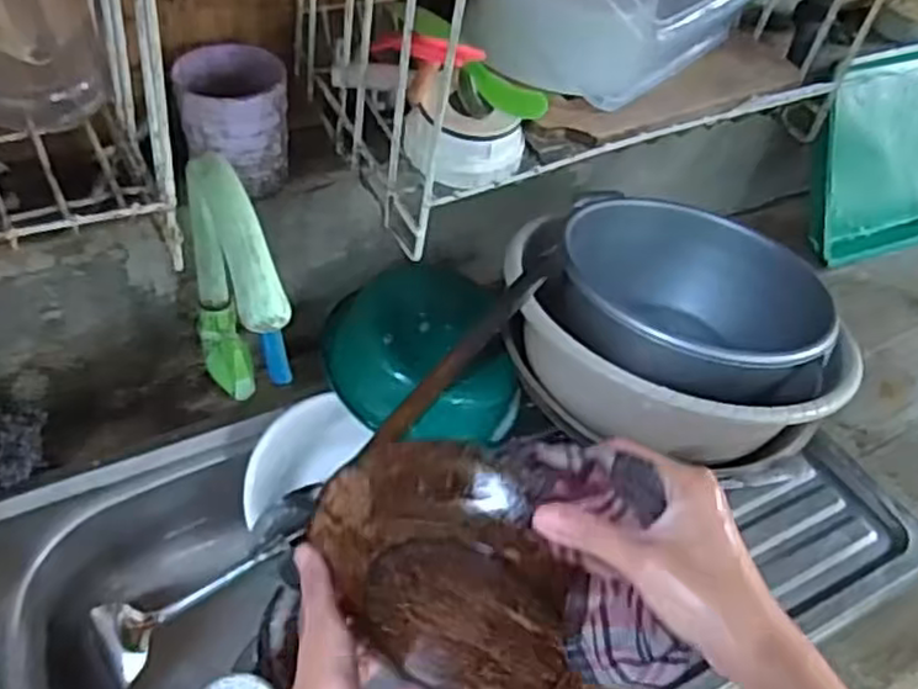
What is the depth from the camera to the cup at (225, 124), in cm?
66.2
